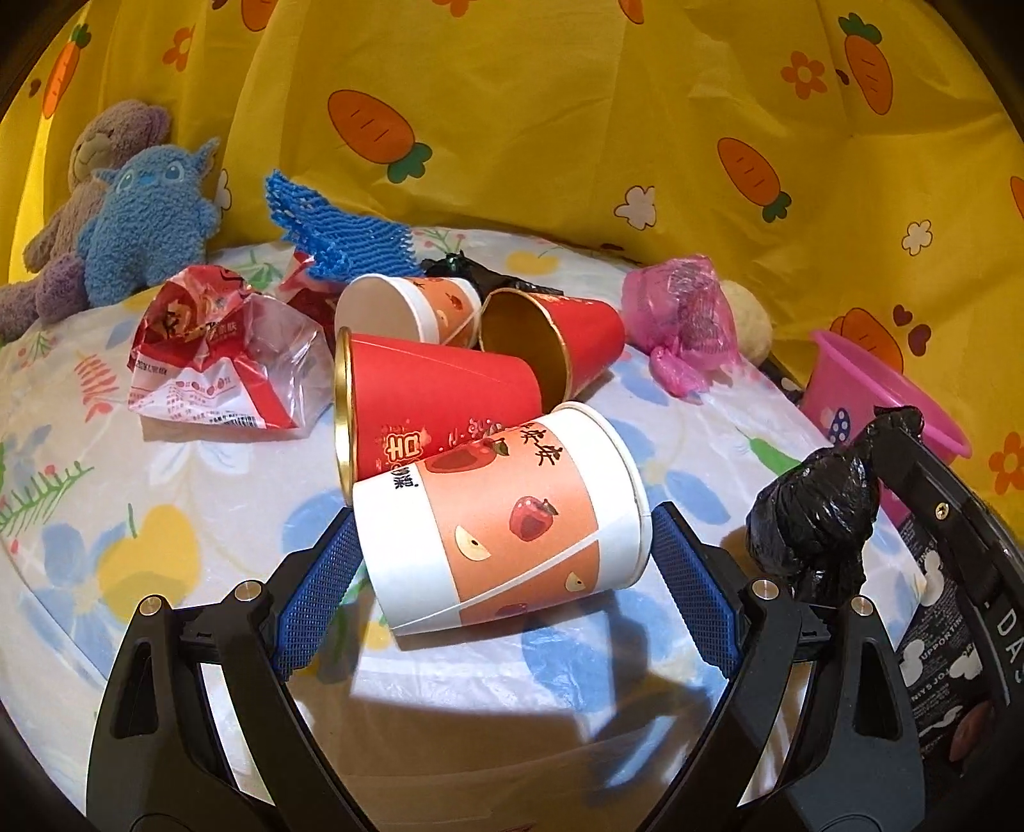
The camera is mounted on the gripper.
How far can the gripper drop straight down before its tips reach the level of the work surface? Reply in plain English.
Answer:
The tips are 34 mm up.
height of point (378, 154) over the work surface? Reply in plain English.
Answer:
It's 124 mm up.
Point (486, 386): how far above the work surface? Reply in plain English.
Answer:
It's 51 mm up.
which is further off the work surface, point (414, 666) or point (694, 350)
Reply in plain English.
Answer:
Point (694, 350) is higher.
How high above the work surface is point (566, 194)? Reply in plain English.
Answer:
It's 101 mm up.
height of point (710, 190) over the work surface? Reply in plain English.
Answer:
It's 166 mm up.
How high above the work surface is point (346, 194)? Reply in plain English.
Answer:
It's 70 mm up.
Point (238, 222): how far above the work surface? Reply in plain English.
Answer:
Its height is 52 mm.
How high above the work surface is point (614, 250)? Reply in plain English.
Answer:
It's 34 mm up.
